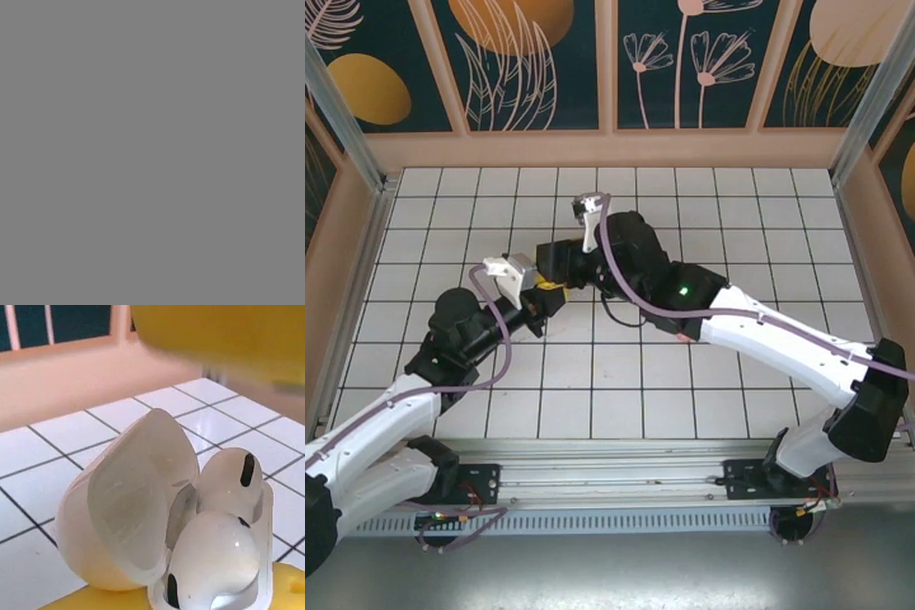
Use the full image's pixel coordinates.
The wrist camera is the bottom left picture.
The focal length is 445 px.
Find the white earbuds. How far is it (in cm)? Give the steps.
Location: (214, 564)
Edges: (173, 553), (257, 577)
Apparent span = sqrt((257 - 173)^2 + (577 - 553)^2) = 87 px
Physical span ≈ 1.4 cm
Distance = focal length * physical span / apparent span = 445 * 1.4 / 87 = 7.2 cm
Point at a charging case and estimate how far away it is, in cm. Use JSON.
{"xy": [120, 508], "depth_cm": 7.3}
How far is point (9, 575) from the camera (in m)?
0.408
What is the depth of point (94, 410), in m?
0.720
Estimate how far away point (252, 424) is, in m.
0.761
